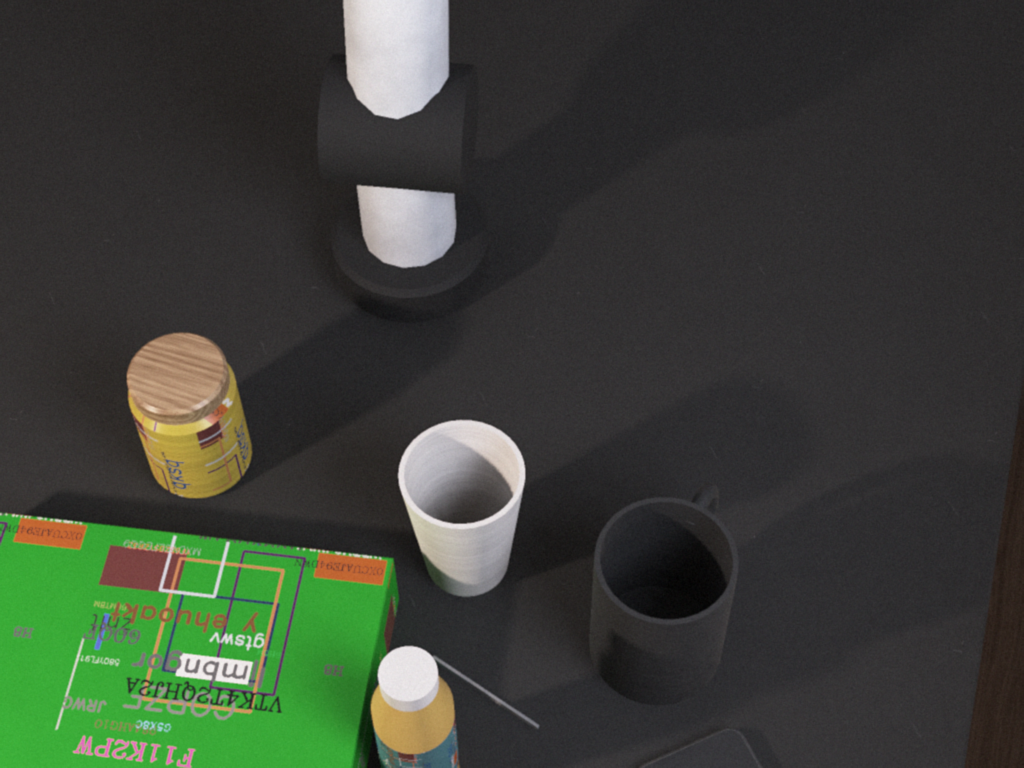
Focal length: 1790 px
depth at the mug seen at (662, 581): 41.7 inches
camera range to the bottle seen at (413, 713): 35.7 inches
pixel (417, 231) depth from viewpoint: 44.6 inches
